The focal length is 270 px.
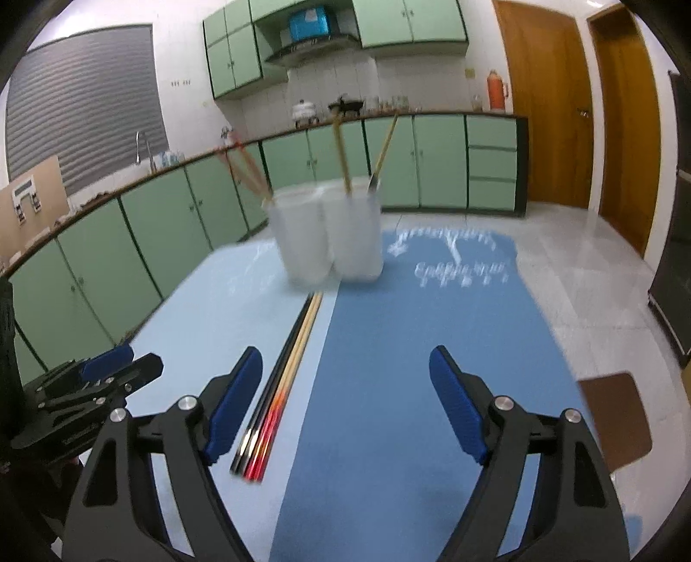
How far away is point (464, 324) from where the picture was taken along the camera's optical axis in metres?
0.26

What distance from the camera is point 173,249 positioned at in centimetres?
135.1

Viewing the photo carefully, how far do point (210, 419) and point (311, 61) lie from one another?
276.9cm

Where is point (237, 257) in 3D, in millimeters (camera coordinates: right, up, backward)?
(-215, 51, -490)

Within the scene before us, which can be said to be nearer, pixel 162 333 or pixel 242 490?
pixel 242 490

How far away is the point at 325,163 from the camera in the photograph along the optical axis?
193.3cm

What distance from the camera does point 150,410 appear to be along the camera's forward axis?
205 mm

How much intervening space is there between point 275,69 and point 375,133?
4.123ft

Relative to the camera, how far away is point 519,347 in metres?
0.22

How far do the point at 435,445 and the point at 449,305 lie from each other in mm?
165

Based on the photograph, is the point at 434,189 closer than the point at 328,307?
No

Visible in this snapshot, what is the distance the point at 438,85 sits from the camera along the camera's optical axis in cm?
168.0

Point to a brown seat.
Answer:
(613, 411)

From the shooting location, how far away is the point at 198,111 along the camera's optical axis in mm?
1799

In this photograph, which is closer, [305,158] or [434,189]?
[434,189]

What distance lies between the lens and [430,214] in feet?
6.19

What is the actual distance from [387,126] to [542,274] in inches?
54.29

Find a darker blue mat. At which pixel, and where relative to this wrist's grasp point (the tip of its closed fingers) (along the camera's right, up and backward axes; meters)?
(410, 346), offset (0.062, -0.026, -0.119)

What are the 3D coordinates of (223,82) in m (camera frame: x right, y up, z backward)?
(-1.167, 1.901, -1.769)
